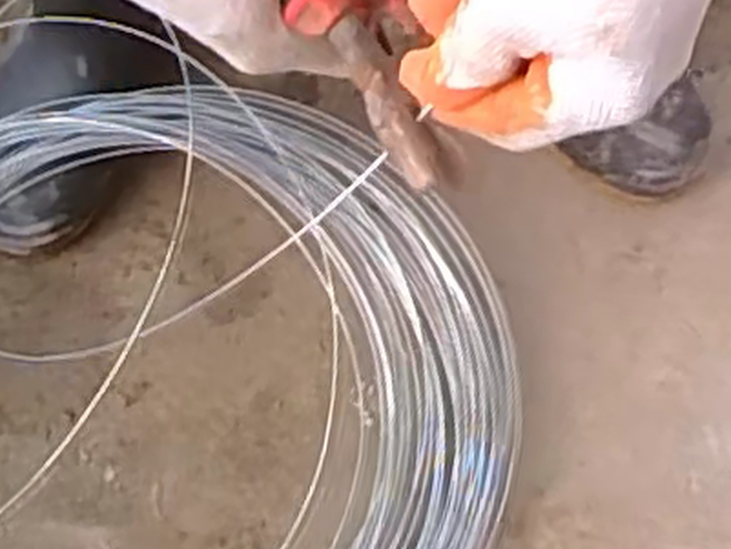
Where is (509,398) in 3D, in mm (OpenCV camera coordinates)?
(93, 81, 708)

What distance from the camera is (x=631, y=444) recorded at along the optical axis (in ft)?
2.400

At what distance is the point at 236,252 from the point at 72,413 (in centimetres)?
16.2

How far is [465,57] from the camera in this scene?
1.188ft

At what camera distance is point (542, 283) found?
76.0 centimetres

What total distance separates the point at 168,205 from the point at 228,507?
22.0cm

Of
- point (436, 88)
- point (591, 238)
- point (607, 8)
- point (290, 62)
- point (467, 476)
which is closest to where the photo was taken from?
point (607, 8)

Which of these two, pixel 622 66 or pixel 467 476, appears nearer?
pixel 622 66

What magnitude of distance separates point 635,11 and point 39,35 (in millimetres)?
486

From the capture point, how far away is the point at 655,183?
75.2 cm

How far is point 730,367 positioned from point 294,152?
0.332 metres

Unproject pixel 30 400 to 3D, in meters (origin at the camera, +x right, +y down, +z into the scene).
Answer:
(-0.224, 0.084, 0.701)

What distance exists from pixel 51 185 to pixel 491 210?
30.4 centimetres

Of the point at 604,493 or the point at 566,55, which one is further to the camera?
the point at 604,493

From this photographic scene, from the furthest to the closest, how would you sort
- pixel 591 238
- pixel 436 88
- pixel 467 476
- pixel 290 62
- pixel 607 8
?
pixel 591 238 > pixel 467 476 > pixel 290 62 > pixel 436 88 > pixel 607 8

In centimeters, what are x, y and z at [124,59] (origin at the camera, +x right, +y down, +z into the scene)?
(-16.0, -14.3, 70.6)

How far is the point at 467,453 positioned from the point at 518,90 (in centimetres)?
36.5

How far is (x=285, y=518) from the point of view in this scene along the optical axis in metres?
0.689

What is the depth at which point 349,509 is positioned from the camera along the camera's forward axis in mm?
676

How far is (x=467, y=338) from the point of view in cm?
71.2

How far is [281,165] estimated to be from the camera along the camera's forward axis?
704 mm

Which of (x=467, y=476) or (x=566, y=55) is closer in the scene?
(x=566, y=55)

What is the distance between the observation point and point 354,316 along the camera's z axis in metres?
0.705
